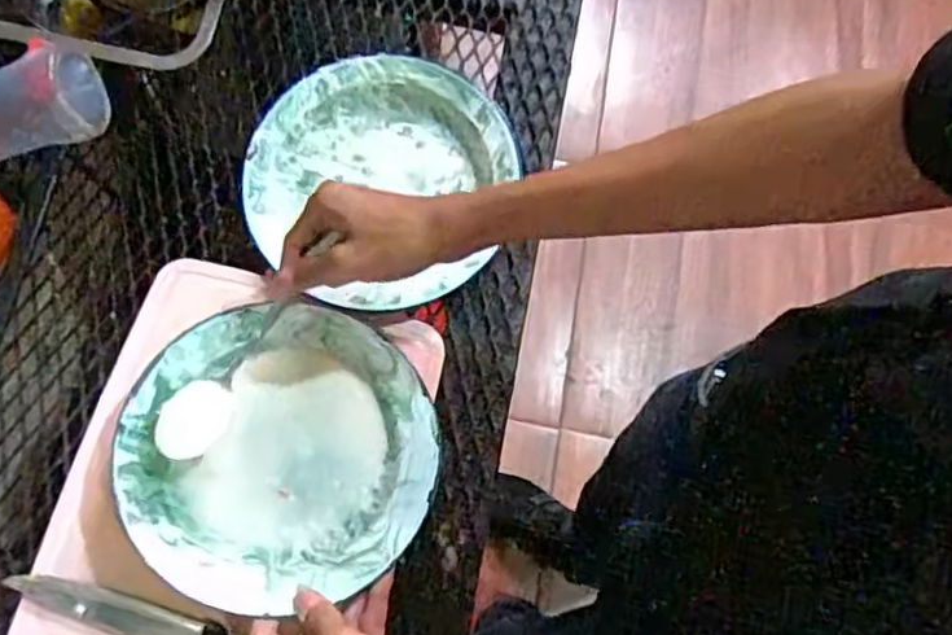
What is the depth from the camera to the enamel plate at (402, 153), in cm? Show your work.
Edge pixels: (241, 175), (521, 175)
True size across the view ≈ 22.2 cm
Size in the image = 521 - 241 = 280 px
Focal length ≈ 800 px
Distance from the camera = focal length · true size / size in the image = 800 · 22.2 / 280 = 63.4 cm
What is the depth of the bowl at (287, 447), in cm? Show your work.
Edge pixels: (110, 459), (441, 459)
True size across the view ≈ 22.6 cm
Size in the image = 441 - 110 = 331 px
Distance from the camera = focal length · true size / size in the image = 800 · 22.6 / 331 = 54.6 cm
